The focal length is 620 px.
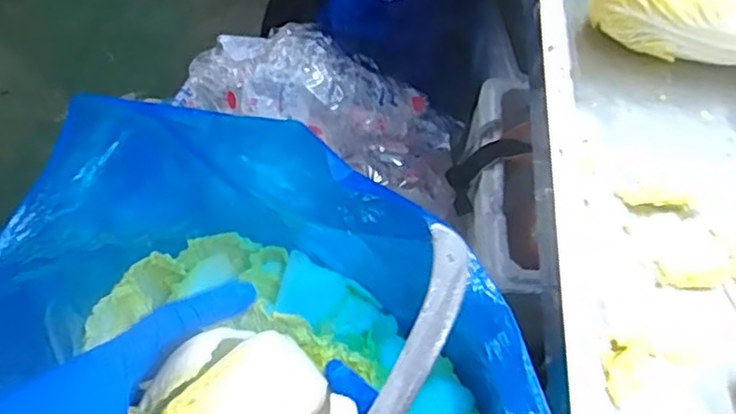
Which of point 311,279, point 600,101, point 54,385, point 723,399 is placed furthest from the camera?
point 311,279

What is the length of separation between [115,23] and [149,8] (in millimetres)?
114

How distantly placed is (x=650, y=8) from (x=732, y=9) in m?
0.053

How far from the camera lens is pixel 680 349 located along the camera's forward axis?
15.51 inches

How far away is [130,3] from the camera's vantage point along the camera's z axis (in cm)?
188.2

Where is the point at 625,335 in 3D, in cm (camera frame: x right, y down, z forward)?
(15.7, 7.9, 39.0)

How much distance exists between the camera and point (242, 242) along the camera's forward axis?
22.49 inches

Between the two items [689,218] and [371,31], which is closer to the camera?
[689,218]

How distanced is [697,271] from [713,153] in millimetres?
107

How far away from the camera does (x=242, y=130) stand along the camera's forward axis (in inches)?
15.37

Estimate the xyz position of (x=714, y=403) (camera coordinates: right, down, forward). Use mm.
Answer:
(204, 116, 379)

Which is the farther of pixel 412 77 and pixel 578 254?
pixel 412 77

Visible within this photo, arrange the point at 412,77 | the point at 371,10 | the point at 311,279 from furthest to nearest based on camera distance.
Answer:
1. the point at 412,77
2. the point at 371,10
3. the point at 311,279

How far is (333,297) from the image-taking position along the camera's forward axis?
22.25 inches

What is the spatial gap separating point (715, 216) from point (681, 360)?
0.120 m

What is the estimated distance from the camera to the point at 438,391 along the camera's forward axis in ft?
1.520

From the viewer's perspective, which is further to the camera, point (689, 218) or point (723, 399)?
point (689, 218)

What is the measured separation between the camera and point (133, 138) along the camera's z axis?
420 millimetres

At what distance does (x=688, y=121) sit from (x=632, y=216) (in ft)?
0.359

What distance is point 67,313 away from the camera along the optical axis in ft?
1.464

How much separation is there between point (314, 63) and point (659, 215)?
55.6 cm

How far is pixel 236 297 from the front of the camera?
35.4 centimetres

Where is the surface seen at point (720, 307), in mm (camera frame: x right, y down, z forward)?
(225, 65, 414)
